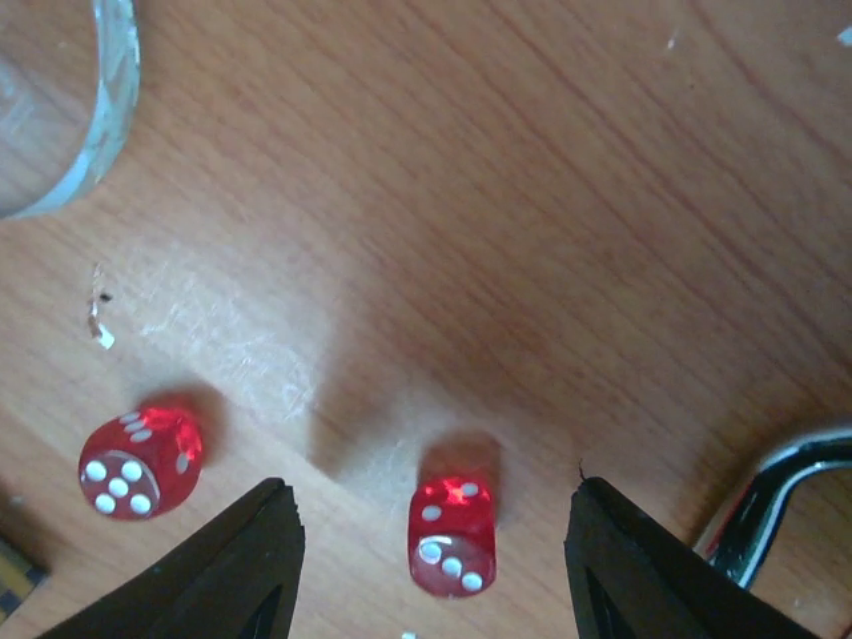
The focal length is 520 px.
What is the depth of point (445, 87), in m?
0.082
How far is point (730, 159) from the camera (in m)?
0.082
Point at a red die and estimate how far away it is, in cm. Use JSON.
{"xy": [140, 459], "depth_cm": 9.1}
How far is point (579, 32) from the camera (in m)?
0.078
